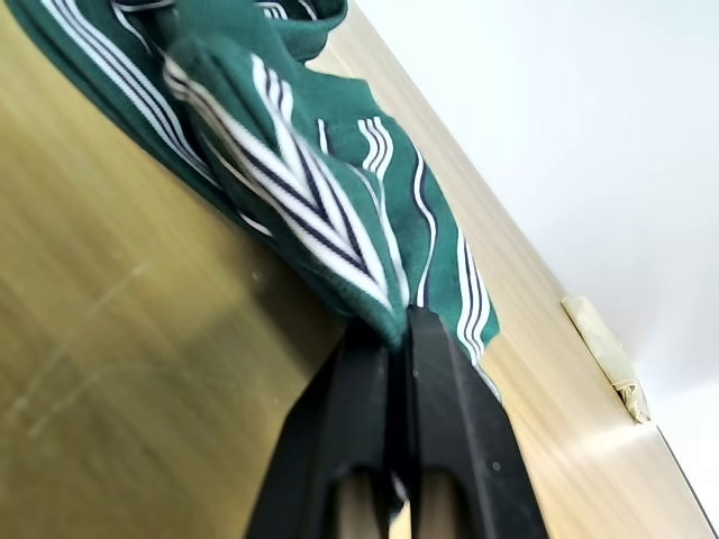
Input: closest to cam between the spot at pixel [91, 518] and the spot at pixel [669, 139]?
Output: The spot at pixel [91, 518].
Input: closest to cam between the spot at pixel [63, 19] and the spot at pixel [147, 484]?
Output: The spot at pixel [147, 484].
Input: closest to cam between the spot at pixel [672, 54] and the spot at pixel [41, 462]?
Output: The spot at pixel [41, 462].
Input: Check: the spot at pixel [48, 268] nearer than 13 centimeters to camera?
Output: yes
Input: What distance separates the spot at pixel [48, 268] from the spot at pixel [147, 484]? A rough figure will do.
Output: Approximately 6 centimeters.
